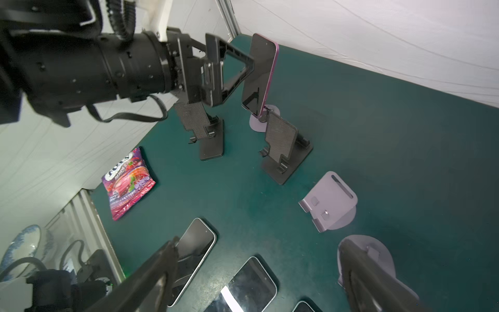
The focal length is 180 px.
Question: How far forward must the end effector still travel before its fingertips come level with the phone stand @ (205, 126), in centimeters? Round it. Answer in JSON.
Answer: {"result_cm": 34}

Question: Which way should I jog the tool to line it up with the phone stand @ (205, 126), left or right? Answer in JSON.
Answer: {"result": "left"}

